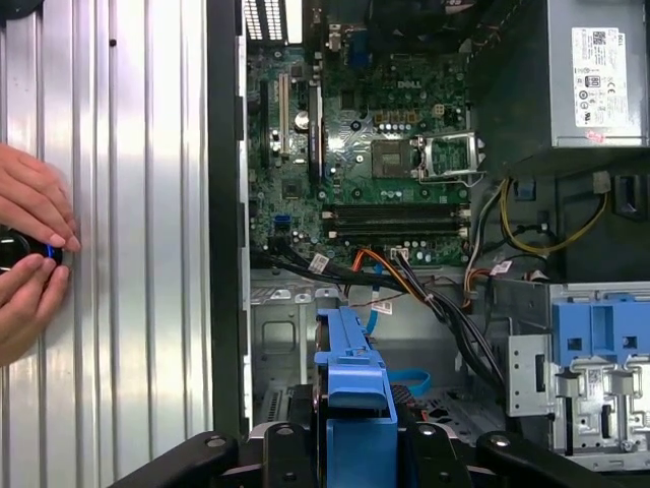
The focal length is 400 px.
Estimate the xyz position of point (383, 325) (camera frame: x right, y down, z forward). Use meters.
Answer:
(0.069, 0.088, 0.460)

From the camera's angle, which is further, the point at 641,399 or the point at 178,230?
the point at 178,230

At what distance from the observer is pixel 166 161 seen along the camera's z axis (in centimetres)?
45.3

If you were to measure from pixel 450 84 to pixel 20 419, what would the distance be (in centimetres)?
60.5

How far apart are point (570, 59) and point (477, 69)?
13.5 centimetres

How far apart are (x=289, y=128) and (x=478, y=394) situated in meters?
0.36

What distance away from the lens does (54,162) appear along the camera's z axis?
0.45 metres

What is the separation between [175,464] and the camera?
0.10 m

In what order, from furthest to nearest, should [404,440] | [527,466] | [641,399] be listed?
1. [641,399]
2. [404,440]
3. [527,466]

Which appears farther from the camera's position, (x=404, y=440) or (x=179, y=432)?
(x=179, y=432)

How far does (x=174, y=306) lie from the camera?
450 millimetres

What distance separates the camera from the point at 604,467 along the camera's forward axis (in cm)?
30.1

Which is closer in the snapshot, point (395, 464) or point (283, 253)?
point (395, 464)

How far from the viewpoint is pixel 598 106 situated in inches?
12.17

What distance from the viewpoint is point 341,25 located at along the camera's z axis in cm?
40.3

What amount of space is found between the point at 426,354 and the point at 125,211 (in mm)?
377

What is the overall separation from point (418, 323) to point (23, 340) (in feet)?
1.38

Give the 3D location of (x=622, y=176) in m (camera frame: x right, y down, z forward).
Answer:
(0.237, -0.057, 0.315)

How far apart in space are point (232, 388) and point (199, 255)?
0.686ft

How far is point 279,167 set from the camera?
1.435 feet

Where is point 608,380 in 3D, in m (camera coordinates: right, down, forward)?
(0.218, 0.101, 0.303)

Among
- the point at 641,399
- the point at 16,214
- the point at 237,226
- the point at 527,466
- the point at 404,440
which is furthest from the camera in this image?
the point at 16,214

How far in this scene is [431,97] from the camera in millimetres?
447
